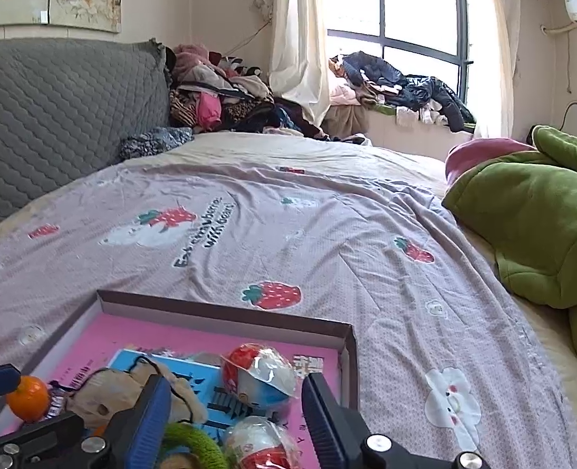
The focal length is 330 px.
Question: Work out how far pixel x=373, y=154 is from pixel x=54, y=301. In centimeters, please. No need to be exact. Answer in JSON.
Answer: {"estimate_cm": 129}

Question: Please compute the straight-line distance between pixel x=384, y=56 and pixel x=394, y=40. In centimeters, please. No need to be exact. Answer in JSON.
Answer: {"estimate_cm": 23}

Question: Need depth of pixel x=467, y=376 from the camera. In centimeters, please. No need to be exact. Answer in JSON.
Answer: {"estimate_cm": 29}

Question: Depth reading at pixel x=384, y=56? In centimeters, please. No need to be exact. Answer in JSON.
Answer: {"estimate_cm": 287}

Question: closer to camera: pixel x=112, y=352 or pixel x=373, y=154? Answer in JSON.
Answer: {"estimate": "pixel x=112, y=352"}

